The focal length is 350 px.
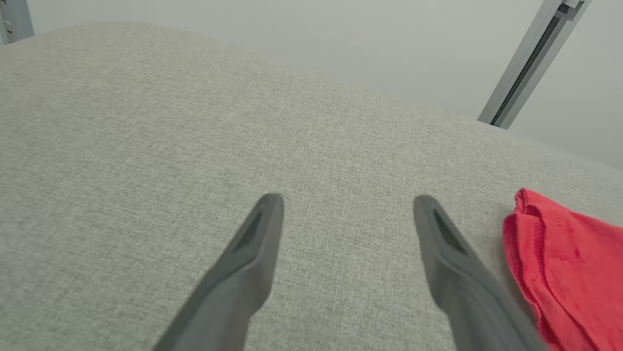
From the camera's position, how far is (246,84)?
338 millimetres

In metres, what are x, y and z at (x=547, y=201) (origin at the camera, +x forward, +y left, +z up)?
(0.208, -0.154, -0.017)

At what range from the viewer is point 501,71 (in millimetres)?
622

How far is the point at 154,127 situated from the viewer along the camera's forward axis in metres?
0.254

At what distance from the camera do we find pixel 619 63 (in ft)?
1.827

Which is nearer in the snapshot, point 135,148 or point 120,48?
point 135,148

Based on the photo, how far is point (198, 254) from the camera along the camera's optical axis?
0.177 m

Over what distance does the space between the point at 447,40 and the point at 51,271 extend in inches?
25.65

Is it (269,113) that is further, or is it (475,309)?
(269,113)

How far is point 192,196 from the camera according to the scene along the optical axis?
20.7 cm

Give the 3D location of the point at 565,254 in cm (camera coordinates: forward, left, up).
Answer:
(18.2, -14.7, -4.6)

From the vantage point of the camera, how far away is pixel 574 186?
0.302 metres

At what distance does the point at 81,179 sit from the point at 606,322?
11.33 inches

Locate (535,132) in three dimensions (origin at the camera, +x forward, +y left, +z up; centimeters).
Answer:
(67.5, -47.2, 9.2)

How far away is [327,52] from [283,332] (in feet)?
2.044

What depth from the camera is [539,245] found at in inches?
7.46

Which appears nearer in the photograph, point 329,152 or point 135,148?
point 135,148

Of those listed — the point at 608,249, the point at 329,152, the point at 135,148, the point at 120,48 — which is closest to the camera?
the point at 608,249

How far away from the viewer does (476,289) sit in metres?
0.066

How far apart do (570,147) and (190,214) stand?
30.73 inches

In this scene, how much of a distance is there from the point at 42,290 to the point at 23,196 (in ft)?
0.203

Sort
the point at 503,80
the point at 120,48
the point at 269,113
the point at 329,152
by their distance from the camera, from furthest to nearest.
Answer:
the point at 503,80 > the point at 120,48 > the point at 269,113 > the point at 329,152

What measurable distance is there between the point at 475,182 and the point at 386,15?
0.463 metres
